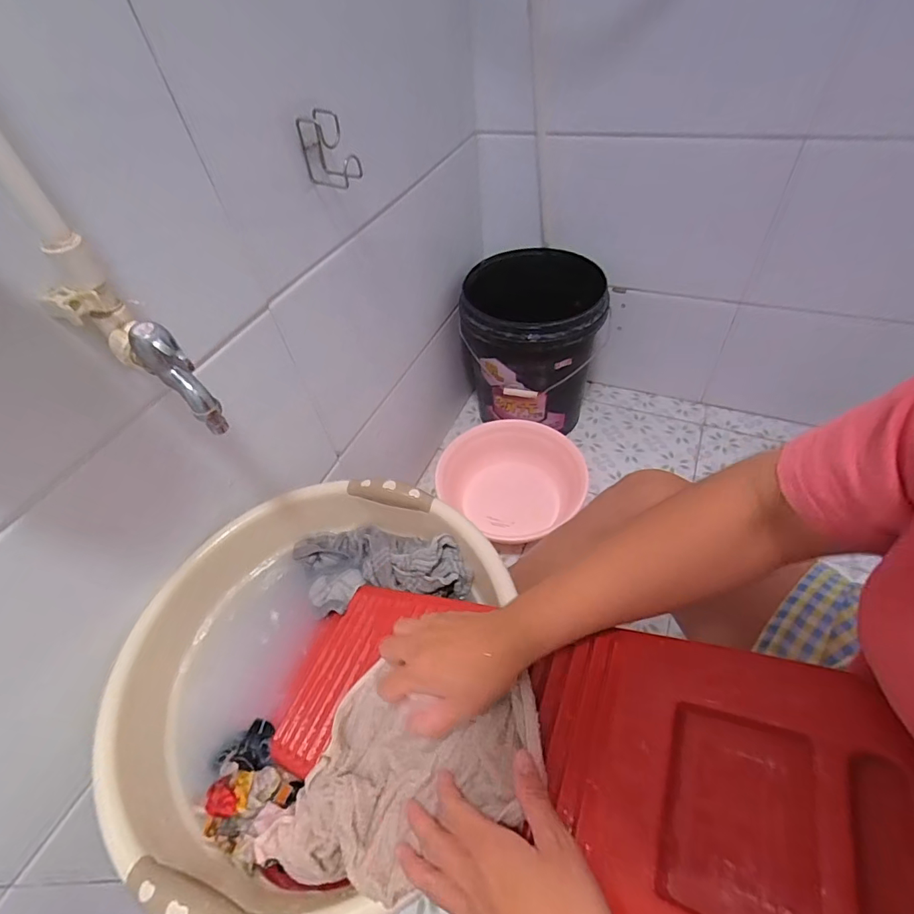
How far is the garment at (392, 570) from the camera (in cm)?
59.1
